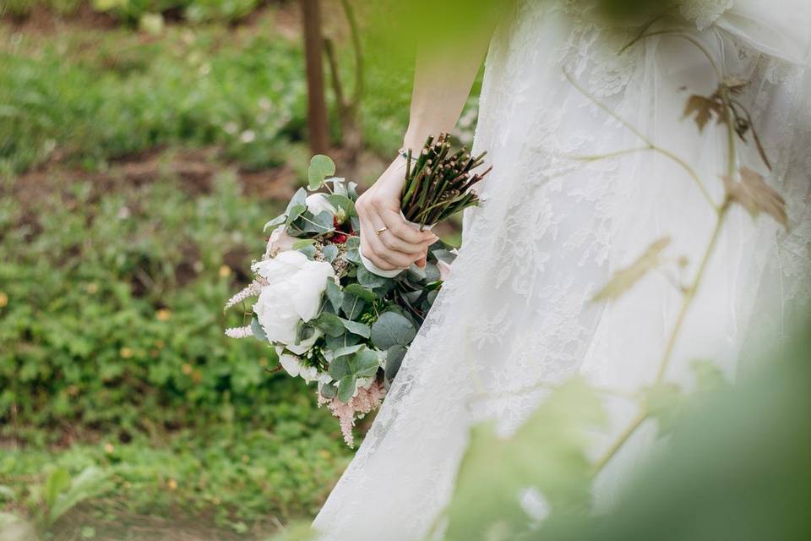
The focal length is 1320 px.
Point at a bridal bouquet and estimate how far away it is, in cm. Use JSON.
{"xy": [340, 294], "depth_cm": 136.6}
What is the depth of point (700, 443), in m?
0.617
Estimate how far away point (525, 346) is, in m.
1.251
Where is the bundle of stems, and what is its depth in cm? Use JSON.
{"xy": [439, 182], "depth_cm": 125.5}
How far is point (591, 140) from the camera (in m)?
1.205
